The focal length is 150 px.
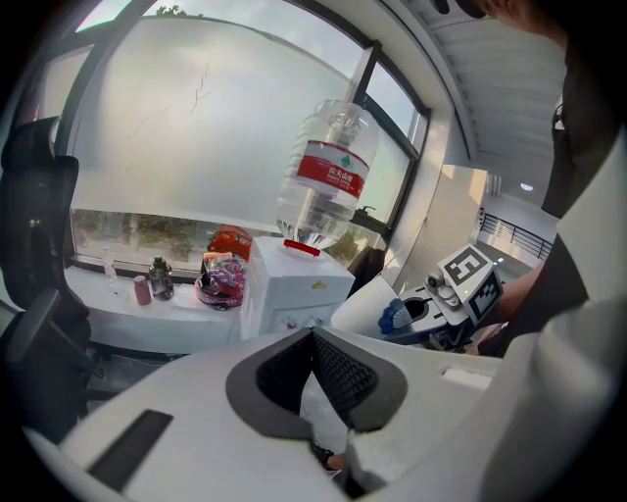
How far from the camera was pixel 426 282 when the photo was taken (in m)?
0.210

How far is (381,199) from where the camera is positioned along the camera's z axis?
1250mm

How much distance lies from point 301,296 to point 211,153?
2.767ft

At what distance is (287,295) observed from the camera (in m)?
0.372

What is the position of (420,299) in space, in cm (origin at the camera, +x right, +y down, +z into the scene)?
(17.5, 7.6, 20.4)

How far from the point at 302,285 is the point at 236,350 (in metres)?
0.319

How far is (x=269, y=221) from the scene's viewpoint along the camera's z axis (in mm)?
905

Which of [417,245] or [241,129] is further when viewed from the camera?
[417,245]

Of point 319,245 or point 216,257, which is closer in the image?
point 319,245

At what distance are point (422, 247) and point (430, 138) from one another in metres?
1.174

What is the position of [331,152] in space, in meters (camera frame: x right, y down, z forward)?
(0.046, -0.248, 0.324)

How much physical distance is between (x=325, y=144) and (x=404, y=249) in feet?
4.365

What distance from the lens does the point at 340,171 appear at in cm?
34.0

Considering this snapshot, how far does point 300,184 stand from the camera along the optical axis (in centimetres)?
36.3

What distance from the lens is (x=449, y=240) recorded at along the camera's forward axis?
0.977 m

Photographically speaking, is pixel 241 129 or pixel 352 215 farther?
pixel 241 129

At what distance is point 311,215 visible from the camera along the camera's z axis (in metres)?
0.383

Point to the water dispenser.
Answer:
[294,284]
